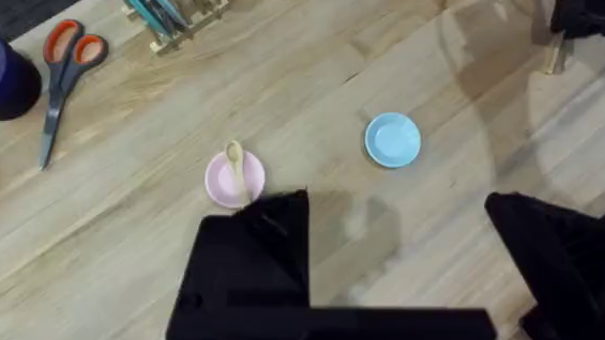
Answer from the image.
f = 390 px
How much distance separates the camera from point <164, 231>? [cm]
approximately 51.7 cm
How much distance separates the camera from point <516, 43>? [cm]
approximately 59.0 cm
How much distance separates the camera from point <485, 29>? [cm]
approximately 59.1 cm
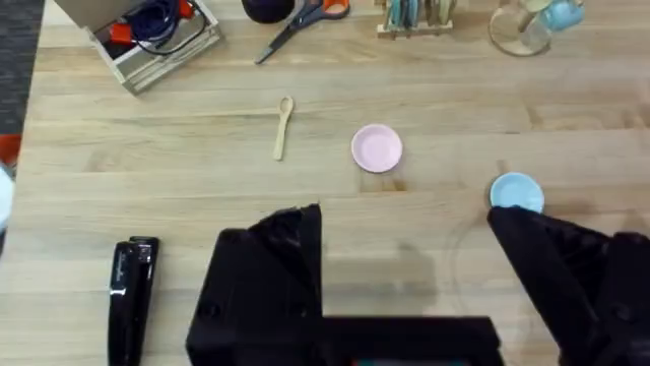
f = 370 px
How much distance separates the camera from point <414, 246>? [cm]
approximately 55.5 cm
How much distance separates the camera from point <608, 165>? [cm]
approximately 57.9 cm
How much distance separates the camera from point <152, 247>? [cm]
approximately 54.7 cm
